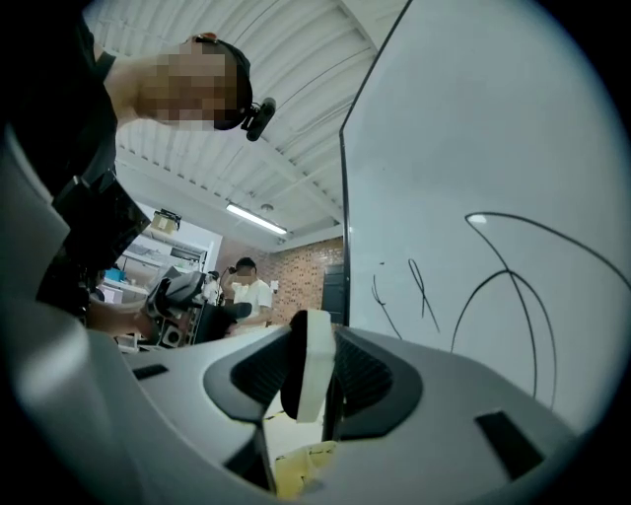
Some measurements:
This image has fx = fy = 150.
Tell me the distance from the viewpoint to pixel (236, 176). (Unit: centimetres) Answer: 198.4 cm
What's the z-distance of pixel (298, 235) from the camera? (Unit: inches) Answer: 140.5 in
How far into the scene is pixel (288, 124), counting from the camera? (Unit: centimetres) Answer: 129.0 cm
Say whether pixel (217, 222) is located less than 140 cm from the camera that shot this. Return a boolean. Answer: False
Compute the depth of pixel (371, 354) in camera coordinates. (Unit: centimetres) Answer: 6.9 cm
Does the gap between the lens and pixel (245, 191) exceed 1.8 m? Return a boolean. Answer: True
